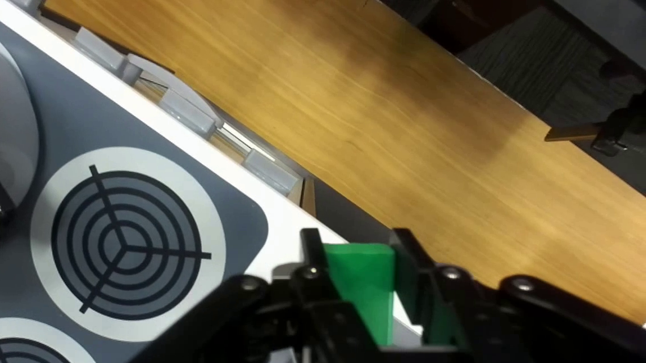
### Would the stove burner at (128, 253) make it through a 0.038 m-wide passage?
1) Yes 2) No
2) No

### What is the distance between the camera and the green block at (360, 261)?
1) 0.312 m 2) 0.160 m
2) 0.160 m

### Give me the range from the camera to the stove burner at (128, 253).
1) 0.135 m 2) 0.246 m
2) 0.246 m

